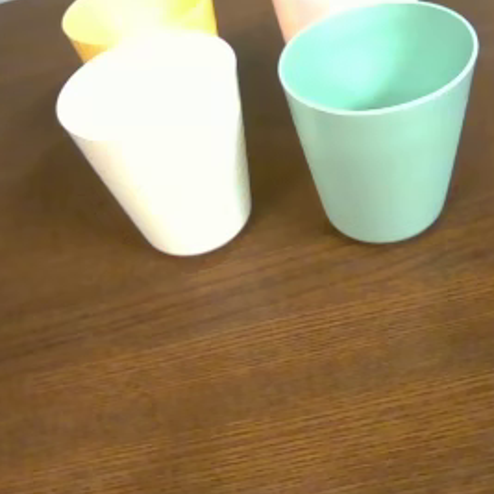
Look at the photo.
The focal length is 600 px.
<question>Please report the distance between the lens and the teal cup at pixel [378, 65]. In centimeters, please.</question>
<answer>roughly 27.1 cm</answer>
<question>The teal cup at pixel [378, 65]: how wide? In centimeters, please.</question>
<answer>roughly 6.4 cm</answer>
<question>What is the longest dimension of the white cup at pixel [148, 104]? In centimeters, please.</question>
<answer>roughly 9.8 cm</answer>
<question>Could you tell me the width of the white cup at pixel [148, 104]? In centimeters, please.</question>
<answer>roughly 6.7 cm</answer>
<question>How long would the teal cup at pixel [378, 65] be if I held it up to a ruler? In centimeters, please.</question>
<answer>roughly 9.7 cm</answer>
